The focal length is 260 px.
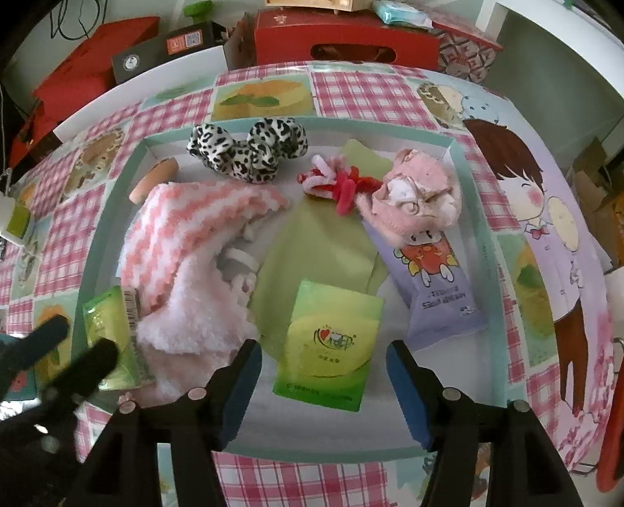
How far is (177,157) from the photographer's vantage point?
8.18 inches

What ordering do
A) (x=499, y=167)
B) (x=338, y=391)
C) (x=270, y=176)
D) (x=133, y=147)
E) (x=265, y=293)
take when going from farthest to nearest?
(x=133, y=147) → (x=499, y=167) → (x=270, y=176) → (x=265, y=293) → (x=338, y=391)

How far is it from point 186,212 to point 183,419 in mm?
104

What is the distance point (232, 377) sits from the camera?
0.08 meters

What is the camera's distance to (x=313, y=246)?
164 millimetres

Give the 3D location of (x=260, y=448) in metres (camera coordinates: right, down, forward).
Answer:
(-0.032, 0.113, 0.114)

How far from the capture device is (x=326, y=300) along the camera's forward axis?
0.13 metres

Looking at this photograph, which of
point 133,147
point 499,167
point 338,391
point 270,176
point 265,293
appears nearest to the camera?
point 338,391

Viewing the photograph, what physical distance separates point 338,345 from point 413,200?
9.3 cm

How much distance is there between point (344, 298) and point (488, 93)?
42.4 centimetres

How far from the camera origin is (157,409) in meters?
0.06

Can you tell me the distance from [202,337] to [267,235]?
82 mm

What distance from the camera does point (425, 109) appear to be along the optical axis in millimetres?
239

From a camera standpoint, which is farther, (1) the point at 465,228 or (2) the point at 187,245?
(1) the point at 465,228

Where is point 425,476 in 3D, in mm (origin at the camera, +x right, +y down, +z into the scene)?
(73, 143, 105)

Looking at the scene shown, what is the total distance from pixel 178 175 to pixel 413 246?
201 mm

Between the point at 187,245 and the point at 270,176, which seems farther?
the point at 270,176

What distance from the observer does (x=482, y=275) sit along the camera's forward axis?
144 millimetres

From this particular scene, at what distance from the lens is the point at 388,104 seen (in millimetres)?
239

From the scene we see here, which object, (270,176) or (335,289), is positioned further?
(270,176)

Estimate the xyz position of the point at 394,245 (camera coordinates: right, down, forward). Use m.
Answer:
(0.046, -0.005, 0.137)

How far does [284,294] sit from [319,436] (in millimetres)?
90

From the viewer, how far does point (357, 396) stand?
111 millimetres
